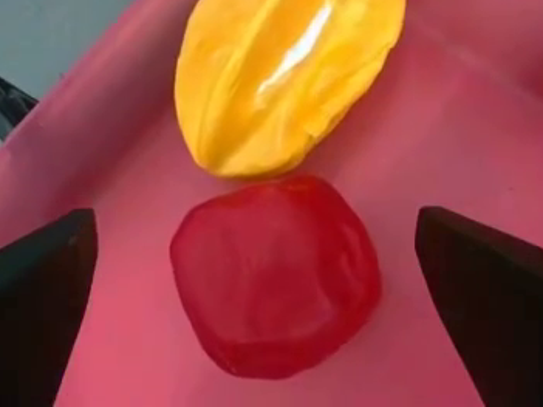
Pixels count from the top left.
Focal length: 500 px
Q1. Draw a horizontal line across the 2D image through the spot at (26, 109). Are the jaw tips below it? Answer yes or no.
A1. Yes.

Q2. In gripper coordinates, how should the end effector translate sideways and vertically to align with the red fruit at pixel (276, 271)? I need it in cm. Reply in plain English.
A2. The alignment correction needed for the red fruit at pixel (276, 271) in gripper coordinates is 0.5 centimeters to the right and 2.8 centimeters down.

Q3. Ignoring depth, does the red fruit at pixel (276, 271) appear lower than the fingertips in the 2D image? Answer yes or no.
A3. Yes.

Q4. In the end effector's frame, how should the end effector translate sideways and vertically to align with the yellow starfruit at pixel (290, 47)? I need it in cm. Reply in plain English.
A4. To center the yellow starfruit at pixel (290, 47) on the tool axis, the gripper moves 1.3 centimeters to the right and 2.6 centimeters up.

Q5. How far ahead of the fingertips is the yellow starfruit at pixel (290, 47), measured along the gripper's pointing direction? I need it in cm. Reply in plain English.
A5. Projected onto the approach axis, the distance from the fingertips to the yellow starfruit at pixel (290, 47) comes to 6.7 centimeters.

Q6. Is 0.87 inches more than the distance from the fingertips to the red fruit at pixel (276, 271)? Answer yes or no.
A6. No

